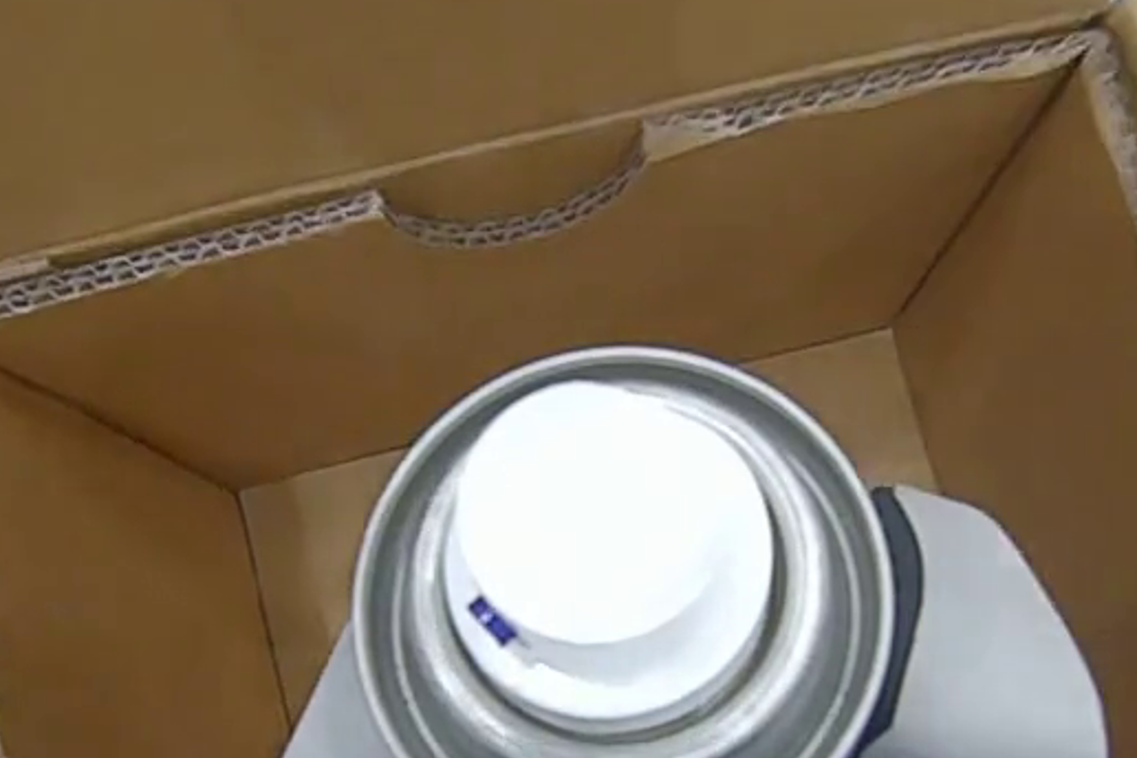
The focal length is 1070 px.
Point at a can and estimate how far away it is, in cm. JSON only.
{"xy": [622, 576], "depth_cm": 8.3}
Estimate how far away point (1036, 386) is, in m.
0.256
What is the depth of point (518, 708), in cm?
8.8
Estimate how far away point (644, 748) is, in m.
0.088
